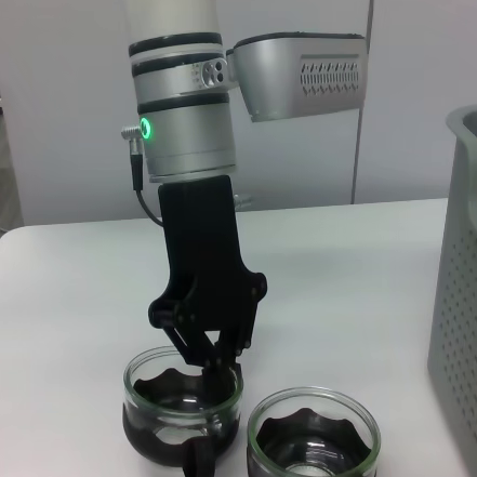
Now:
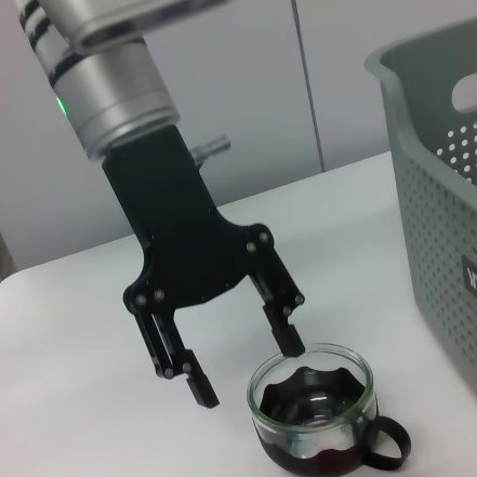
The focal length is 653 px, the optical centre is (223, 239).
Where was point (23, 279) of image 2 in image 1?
[27, 235]
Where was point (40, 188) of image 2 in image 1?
[68, 148]
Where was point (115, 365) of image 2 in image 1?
[108, 351]
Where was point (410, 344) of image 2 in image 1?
[413, 408]
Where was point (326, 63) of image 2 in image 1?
[384, 96]
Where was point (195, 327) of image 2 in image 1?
hidden
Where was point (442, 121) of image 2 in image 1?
out of view
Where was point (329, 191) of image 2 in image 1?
[355, 225]
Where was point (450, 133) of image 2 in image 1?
out of view
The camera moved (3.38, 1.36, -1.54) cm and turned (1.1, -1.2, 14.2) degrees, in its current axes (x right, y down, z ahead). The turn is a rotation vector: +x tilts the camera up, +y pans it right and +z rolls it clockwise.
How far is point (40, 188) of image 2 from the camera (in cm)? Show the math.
Same point in image 1: (68, 148)
Lens distortion: small
Corrected for the turn = (68, 148) rotated by (-1.1, 1.2, -14.2) degrees = (67, 200)
Disparity in x = 67 - 40 = 27 px
Pixels from centre = 67 - 223 = -156 px
Depth = (focal length · move right - pixels from centre · move ahead) / disparity = (653 · 3.38 - (-156) · (-1.54)) / 27 = (2207.14 - 240.24) / 27 = 1966.9 / 27 = 72.8 cm
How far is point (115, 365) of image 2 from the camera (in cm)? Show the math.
Same point in image 1: (108, 351)
Lens distortion: small
Corrected for the turn = (108, 351) rotated by (-1.1, 1.2, -14.2) degrees = (154, 387)
Disparity in x = 154 - 115 = 39 px
Pixels from centre = 154 - 223 = -69 px
Depth = (focal length · move right - pixels from centre · move ahead) / disparity = (653 · 3.38 - (-69) · (-1.54)) / 39 = (2207.14 - 106.26) / 39 = 2100.88 / 39 = 53.9 cm
